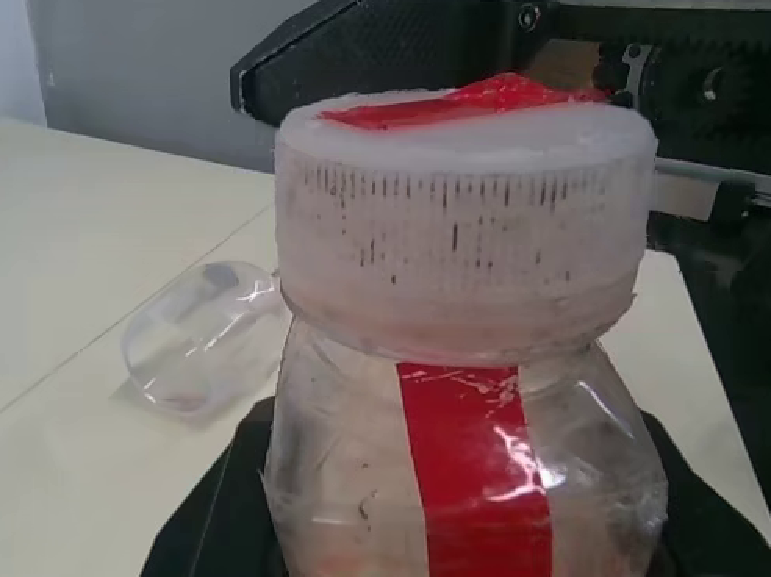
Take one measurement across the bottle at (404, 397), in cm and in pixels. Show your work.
Real span ≈ 3.9 cm
Opposite edges: (277, 397), (629, 397)
Span in pixels = 629 - 277 = 352 px
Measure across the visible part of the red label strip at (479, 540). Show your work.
Real span ≈ 1.1 cm
Opposite edges: (427, 546), (551, 532)
Span in pixels = √((551 - 427)² + (546 - 532)²) = 125 px
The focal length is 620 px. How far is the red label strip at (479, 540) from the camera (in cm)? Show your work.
Depth = focal length × real span / span in pixels = 620 × 1.1 / 125 = 5.5 cm
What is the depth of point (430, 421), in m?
0.060
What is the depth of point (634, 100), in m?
0.111
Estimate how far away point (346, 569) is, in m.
0.061
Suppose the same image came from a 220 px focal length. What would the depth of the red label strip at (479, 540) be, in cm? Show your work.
Depth = focal length × real span / span in pixels = 220 × 1.1 / 125 = 1.9 cm
